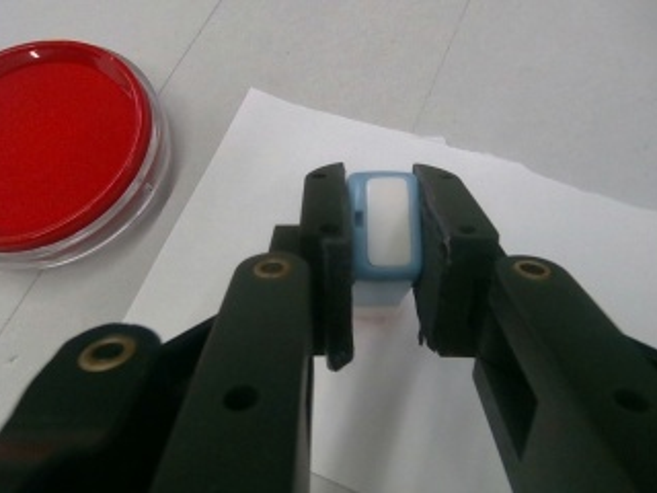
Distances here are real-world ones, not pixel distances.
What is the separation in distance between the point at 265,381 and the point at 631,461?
0.041m

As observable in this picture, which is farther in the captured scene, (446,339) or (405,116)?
(405,116)

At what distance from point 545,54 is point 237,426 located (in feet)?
0.546

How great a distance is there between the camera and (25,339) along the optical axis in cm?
13.7

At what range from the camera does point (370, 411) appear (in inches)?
4.83

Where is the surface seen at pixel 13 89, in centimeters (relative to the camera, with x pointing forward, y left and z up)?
(15.3, 10.6, 5.3)

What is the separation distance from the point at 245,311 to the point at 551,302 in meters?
0.048

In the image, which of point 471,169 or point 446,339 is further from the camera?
point 471,169

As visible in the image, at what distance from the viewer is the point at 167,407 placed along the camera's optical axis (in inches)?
2.61

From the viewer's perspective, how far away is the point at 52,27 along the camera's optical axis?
0.588ft

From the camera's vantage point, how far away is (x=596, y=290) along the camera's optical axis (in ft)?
0.425

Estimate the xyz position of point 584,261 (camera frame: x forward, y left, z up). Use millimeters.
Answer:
(133, -78, -5)

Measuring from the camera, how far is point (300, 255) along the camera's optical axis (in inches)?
3.50

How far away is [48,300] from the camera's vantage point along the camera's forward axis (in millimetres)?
141

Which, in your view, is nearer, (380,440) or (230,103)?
(380,440)

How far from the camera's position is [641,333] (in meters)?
0.125

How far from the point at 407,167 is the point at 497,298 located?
0.079 m

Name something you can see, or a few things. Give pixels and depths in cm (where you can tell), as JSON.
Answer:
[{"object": "white paper sheet", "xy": [549, 247], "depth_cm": 13.5}, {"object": "white rectangular panel", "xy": [384, 226], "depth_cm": 10.3}, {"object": "clear plastic case", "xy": [33, 146]}]
